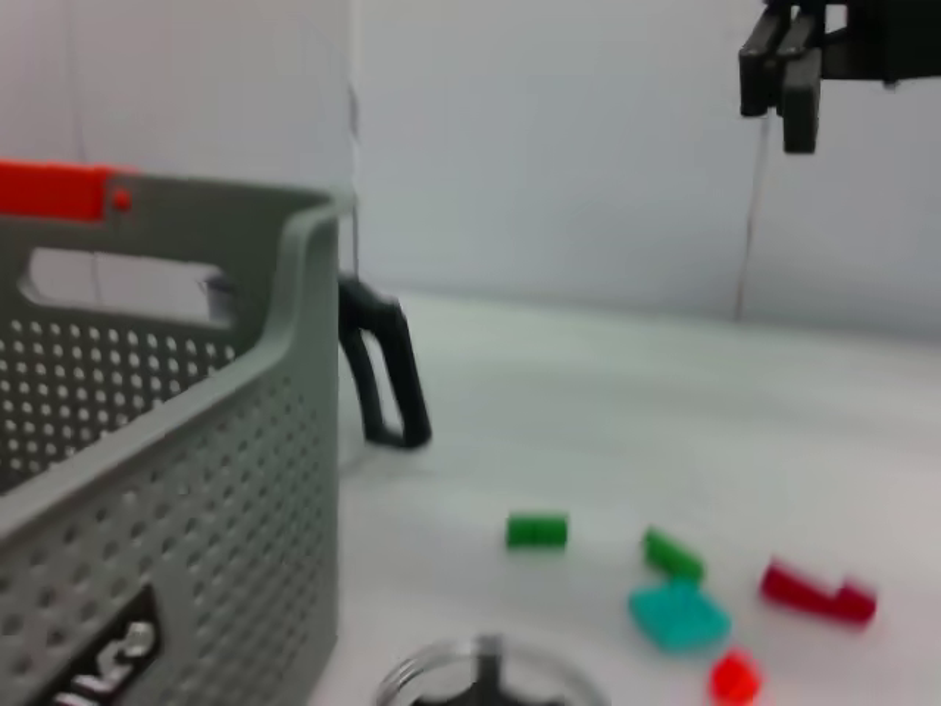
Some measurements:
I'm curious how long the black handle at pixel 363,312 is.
Approximately 10 centimeters.
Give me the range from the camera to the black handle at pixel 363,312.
Approximately 50 centimeters.
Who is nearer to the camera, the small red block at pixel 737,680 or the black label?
The black label.
